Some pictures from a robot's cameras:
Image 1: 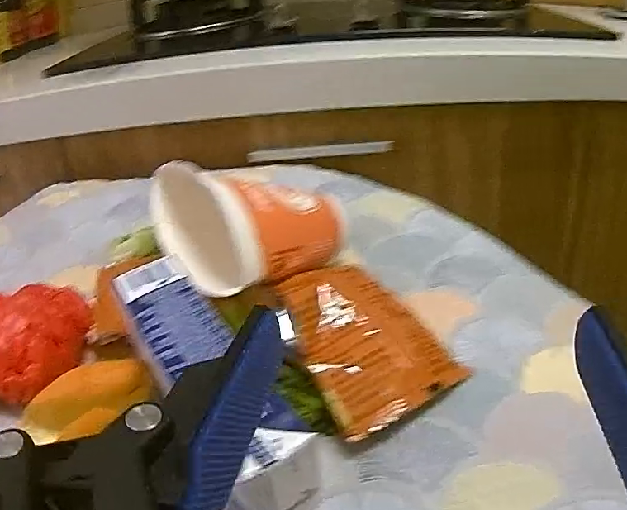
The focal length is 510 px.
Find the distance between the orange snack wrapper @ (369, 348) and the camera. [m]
0.256

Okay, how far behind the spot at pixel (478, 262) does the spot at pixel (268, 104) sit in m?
0.127

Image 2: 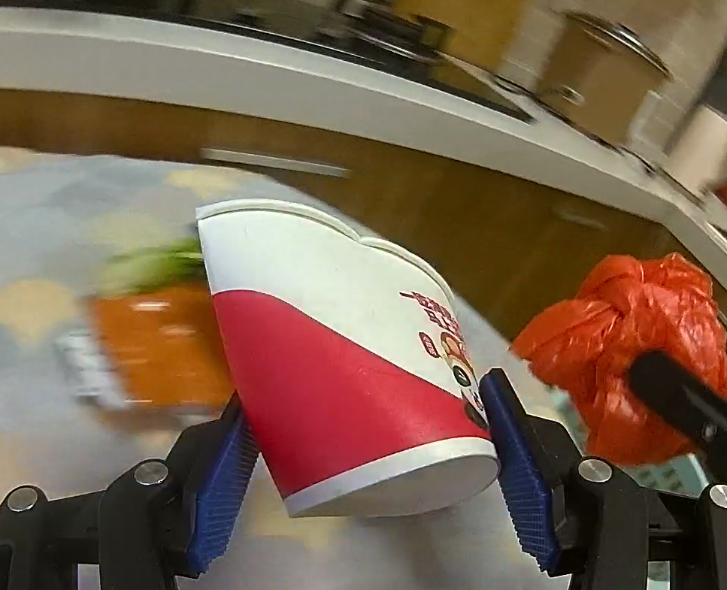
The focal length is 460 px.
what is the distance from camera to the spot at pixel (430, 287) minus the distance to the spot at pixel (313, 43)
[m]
-0.301

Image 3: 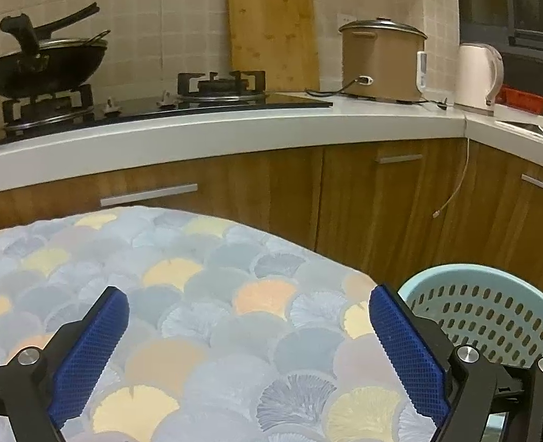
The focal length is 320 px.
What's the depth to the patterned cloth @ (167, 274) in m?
0.288

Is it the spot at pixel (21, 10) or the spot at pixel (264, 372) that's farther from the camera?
spot at pixel (21, 10)

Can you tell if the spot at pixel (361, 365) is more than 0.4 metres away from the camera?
No.

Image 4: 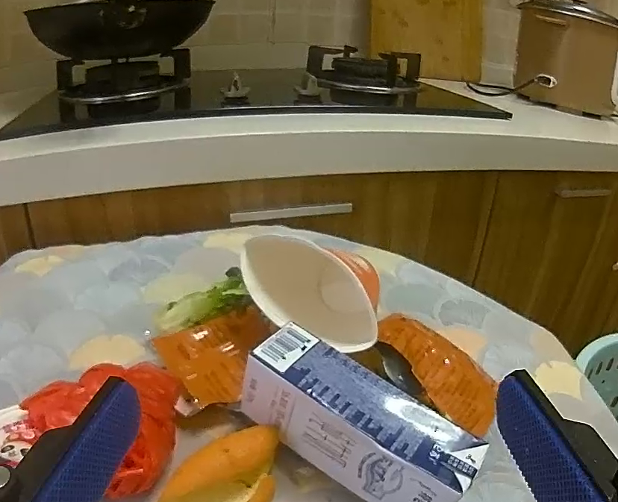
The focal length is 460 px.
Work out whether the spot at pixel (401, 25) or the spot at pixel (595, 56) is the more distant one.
spot at pixel (401, 25)

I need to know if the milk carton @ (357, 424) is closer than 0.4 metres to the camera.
Yes.

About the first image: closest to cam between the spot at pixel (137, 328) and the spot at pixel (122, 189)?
spot at pixel (137, 328)

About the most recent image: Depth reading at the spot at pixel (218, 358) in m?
0.285

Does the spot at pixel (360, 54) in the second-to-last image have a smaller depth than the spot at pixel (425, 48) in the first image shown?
No.

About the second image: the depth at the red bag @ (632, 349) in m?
0.140

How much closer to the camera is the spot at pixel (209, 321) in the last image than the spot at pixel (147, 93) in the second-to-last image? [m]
0.546

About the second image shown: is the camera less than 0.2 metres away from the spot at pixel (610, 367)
Yes.

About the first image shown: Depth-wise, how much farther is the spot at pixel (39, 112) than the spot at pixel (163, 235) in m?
0.193

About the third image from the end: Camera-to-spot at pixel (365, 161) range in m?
0.462

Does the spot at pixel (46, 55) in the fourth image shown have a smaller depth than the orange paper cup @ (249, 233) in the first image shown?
No.

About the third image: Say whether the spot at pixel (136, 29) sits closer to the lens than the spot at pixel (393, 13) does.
Yes.

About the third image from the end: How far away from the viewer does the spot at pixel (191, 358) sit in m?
0.216

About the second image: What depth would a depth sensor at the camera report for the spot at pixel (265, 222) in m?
0.106

